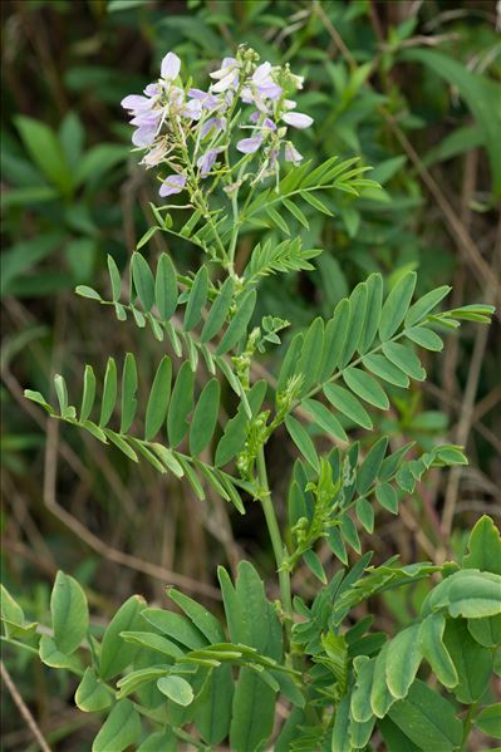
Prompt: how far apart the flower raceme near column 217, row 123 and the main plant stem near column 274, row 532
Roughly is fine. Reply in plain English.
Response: Best guess: 0.15 meters.

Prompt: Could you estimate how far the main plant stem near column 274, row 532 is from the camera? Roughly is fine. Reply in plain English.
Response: The camera is 0.65 meters from the main plant stem near column 274, row 532.

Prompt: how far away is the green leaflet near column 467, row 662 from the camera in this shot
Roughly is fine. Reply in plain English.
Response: Around 0.64 meters.

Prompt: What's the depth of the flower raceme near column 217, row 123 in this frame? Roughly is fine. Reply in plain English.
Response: Looks like 0.64 meters.

